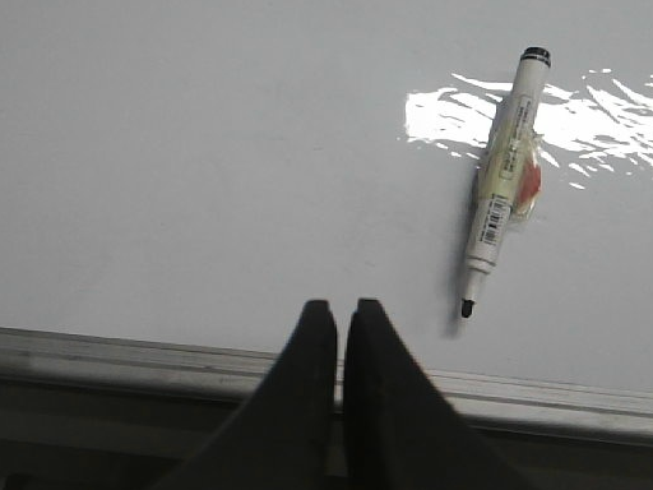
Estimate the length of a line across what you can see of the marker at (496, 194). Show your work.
True size: about 13.7 cm
Opposite edges: (466, 317), (532, 47)
Size in the image = sqrt((532 - 466)^2 + (317 - 47)^2) = 278 px
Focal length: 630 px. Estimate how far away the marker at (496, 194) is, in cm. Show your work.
Depth = focal length * true size / size in the image = 630 * 13.7 / 278 = 31.0 cm
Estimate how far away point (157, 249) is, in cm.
31.0
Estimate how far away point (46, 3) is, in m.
0.358
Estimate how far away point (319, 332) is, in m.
0.098
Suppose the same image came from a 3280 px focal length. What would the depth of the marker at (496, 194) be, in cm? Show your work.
Depth = focal length * true size / size in the image = 3280 * 13.7 / 278 = 161.6 cm
